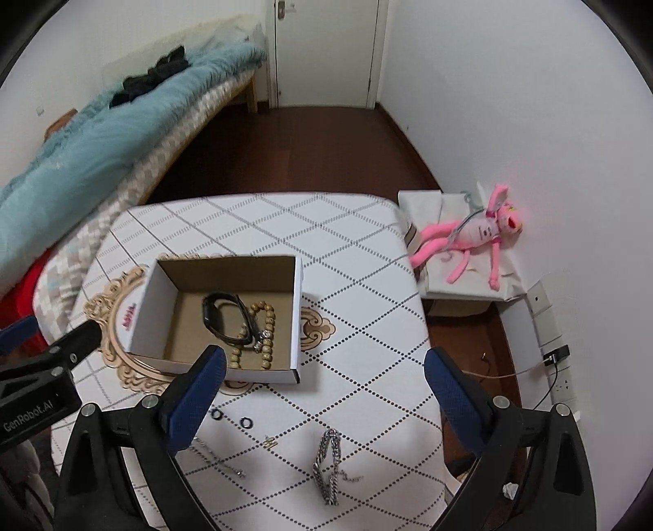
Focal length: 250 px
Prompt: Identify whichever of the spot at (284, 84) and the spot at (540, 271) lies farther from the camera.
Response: The spot at (284, 84)

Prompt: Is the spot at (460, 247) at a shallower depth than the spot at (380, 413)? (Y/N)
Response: N

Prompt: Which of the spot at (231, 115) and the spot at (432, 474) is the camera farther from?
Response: The spot at (231, 115)

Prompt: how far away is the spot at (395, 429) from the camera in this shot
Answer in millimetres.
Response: About 227 millimeters

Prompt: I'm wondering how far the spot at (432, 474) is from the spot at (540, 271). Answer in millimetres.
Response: About 623 millimeters

